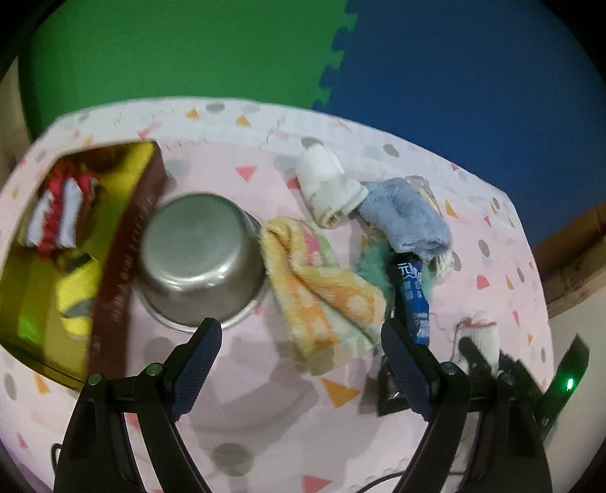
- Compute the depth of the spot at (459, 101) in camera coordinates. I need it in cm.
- Approximately 27.8 cm.
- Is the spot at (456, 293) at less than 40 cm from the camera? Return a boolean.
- True
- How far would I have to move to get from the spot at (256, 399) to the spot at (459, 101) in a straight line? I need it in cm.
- Approximately 52.1 cm.
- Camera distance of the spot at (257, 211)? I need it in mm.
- Approximately 228 mm.
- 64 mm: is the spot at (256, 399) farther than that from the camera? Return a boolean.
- True
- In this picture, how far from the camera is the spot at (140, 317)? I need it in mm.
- Approximately 158 mm.
